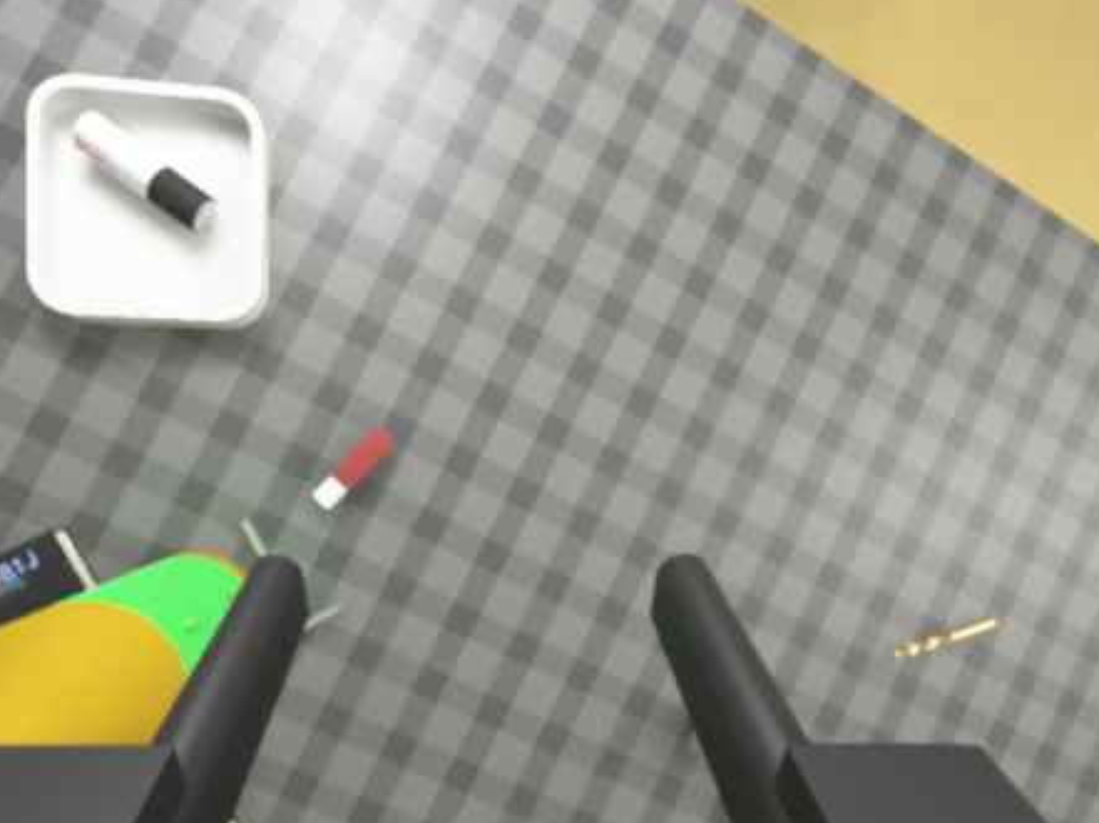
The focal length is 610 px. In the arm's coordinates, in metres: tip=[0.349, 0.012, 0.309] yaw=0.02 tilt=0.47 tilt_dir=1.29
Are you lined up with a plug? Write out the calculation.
Plug: at (354, 466)
Spot straight below the gripper: (411, 502)
Error right in the image ~ -0.033 m
Error up in the image ~ 0.022 m
Image right, in the arm's axes = (cos(yaw), sin(yaw)) = (cos(0.02), sin(0.02)) = (1.000, 0.020)
Image up, in the arm's axes = (-sin(yaw), cos(yaw)) = (-0.020, 1.000)
Move = error right * image right + error up * image up = -0.033 * (1.000, 0.020) + 0.022 * (-0.020, 1.000) = (-0.033, 0.021) m
New position = tip + move = (0.349, 0.012) + (-0.033, 0.021) = (0.316, 0.033) m
Length of the move = sqrt((-0.033)**2 + 0.021**2) = 0.039 m
Lined up (within 0.02 m)? 0.039 >= 0.02, so no
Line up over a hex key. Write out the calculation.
Hex key: at (259, 548)
Spot straight below the gripper: (411, 502)
Error right in the image ~ -0.085 m
Error up in the image ~ -0.024 m
Image right, in the arm's axes = (cos(yaw), sin(yaw)) = (cos(0.02), sin(0.02)) = (1.000, 0.020)
Image up, in the arm's axes = (-sin(yaw), cos(yaw)) = (-0.020, 1.000)
Move = error right * image right + error up * image up = -0.085 * (1.000, 0.020) + (-0.024) * (-0.020, 1.000) = (-0.085, -0.026) m
New position = tip + move = (0.349, 0.012) + (-0.085, -0.026) = (0.264, -0.014) m
Length of the move = sqrt((-0.085)**2 + (-0.026)**2) = 0.089 m
Lined up before the move (within 0.02 m)? 0.089 >= 0.02, so no
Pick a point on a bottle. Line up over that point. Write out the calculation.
Bottle: at (38, 694)
Spot straight below the gripper: (411, 502)
Error right in the image ~ -0.110 m
Error up in the image ~ -0.043 m
Image right, in the arm's axes = (cos(yaw), sin(yaw)) = (cos(0.02), sin(0.02)) = (1.000, 0.020)
Image up, in the arm's axes = (-sin(yaw), cos(yaw)) = (-0.020, 1.000)
Move = error right * image right + error up * image up = -0.110 * (1.000, 0.020) + (-0.043) * (-0.020, 1.000) = (-0.109, -0.045) m
New position = tip + move = (0.349, 0.012) + (-0.109, -0.045) = (0.240, -0.033) m
Length of the move = sqrt((-0.109)**2 + (-0.045)**2) = 0.118 m
Lined up before the move (within 0.02 m)? 0.118 >= 0.02, so no
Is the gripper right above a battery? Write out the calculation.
Battery: at (145, 172)
Spot straight below the gripper: (411, 502)
Error right in the image ~ -0.136 m
Error up in the image ~ 0.170 m
Image right, in the arm's axes = (cos(yaw), sin(yaw)) = (cos(0.02), sin(0.02)) = (1.000, 0.020)
Image up, in the arm's axes = (-sin(yaw), cos(yaw)) = (-0.020, 1.000)
Move = error right * image right + error up * image up = -0.136 * (1.000, 0.020) + 0.170 * (-0.020, 1.000) = (-0.139, 0.167) m
New position = tip + move = (0.349, 0.012) + (-0.139, 0.167) = (0.210, 0.179) m
Length of the move = sqrt((-0.139)**2 + 0.167**2) = 0.217 m
Lined up (within 0.02 m)? 0.217 >= 0.02, so no
